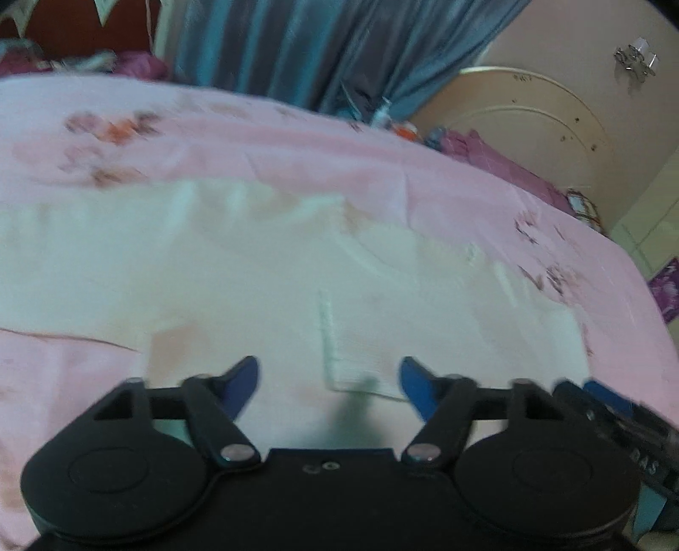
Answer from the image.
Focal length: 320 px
1. Tell me: the point at (135,114) or the point at (459,50), which is nearer the camera?
point at (135,114)
2. is the point at (397,126) behind the point at (312,31) depth-wise
yes
3. i need the depth for the point at (119,106)
(in mm) Leave out the unit.
267
